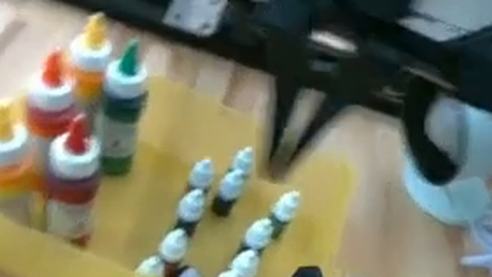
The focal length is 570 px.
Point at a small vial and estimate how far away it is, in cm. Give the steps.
Position in the image: (231, 188)
Edges: (217, 215), (238, 172)
Size in pixels = sqrt((238 - 217)**2 + (215 - 172)**2) = 48 px
Physical size ~ 4.1 cm
Depth = focal length * physical size / size in pixels = 570 * 4.1 / 48 = 48.7 cm
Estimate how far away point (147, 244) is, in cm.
43.8
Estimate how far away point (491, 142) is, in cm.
47.7
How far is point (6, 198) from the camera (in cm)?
35.3
